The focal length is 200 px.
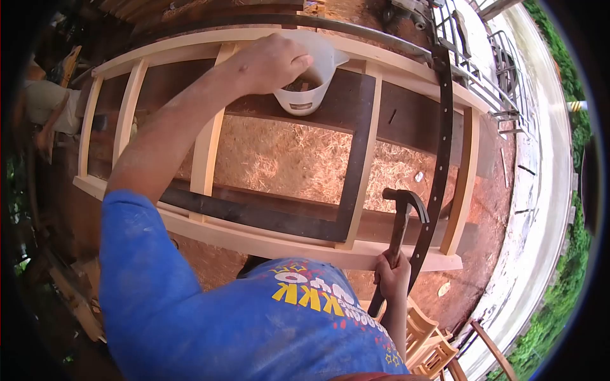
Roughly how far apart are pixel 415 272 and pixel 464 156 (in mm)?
371

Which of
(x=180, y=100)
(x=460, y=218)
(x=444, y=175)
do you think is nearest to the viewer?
(x=180, y=100)

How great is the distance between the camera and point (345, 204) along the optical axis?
42.5 cm

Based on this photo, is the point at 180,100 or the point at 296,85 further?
the point at 296,85

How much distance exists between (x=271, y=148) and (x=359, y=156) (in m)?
0.973

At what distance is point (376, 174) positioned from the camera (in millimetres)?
1321

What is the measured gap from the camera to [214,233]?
41.9 centimetres

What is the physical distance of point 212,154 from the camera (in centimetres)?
43.5

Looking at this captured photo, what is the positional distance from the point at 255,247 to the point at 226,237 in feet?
0.234

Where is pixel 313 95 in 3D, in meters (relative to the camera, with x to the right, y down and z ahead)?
(0.025, -0.174, 0.353)

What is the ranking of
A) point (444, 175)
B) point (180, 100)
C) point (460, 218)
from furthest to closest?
point (460, 218), point (444, 175), point (180, 100)

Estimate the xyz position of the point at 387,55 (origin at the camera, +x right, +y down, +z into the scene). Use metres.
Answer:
(0.213, -0.316, 0.364)

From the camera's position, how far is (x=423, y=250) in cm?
39.4

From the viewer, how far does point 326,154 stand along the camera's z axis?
1.345 meters

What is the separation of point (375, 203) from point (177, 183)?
1.249m

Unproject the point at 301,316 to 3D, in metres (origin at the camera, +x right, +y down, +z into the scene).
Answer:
(0.001, 0.156, 0.193)

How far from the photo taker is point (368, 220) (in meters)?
0.519

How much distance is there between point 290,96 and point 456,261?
65.8cm

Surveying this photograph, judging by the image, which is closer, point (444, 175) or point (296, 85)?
point (444, 175)

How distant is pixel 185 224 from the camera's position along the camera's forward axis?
423 millimetres

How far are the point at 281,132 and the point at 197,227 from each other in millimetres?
1010

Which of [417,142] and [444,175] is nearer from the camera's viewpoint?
[444,175]

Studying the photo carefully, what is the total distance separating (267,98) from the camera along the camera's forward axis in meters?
0.497
